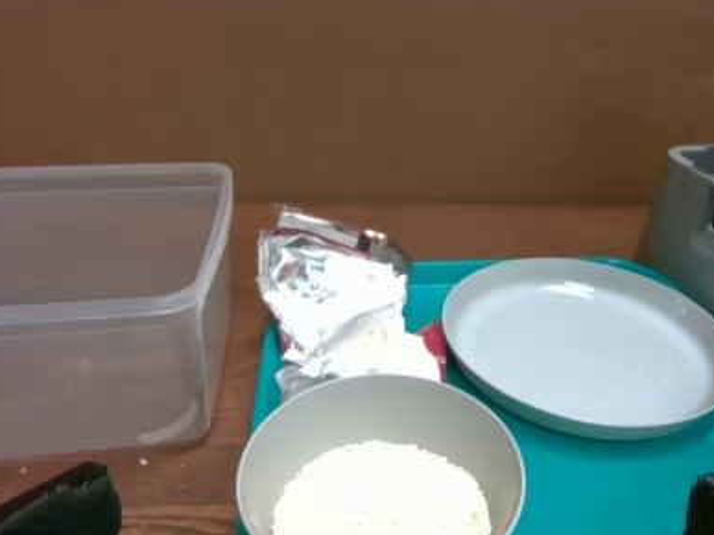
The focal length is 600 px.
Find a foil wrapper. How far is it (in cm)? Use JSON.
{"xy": [334, 266], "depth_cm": 39.0}
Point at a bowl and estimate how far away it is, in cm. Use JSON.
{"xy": [388, 408], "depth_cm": 30.3}
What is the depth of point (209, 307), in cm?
29.7
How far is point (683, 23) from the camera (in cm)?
55.4
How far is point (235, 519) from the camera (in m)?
0.284
